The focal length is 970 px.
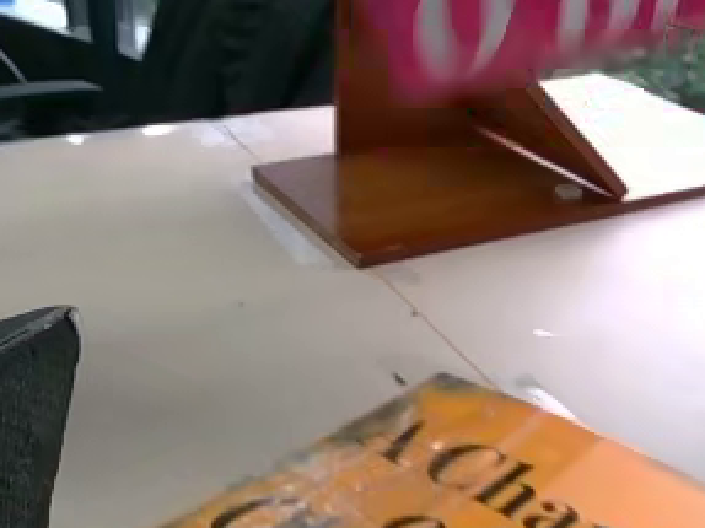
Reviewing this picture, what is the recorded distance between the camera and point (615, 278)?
0.496m

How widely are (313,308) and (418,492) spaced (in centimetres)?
20.1

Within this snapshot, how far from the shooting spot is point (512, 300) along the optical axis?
0.472 meters

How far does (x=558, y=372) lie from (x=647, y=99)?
0.395 m

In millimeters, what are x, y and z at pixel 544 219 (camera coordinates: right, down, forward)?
(108, -25, 546)

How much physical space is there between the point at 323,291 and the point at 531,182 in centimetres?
17.5

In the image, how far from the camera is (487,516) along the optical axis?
0.260 metres

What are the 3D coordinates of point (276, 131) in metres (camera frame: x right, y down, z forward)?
(-0.056, -0.098, 0.712)

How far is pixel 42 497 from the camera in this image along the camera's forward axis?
90 millimetres

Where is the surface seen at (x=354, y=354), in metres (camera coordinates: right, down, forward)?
(0.001, 0.039, 0.425)

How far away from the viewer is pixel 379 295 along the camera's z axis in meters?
0.477

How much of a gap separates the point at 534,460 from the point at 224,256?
26.7 cm

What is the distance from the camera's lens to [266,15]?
911 millimetres

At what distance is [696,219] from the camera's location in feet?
1.861

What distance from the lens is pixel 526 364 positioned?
1.358 feet

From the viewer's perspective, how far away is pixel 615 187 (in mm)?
560
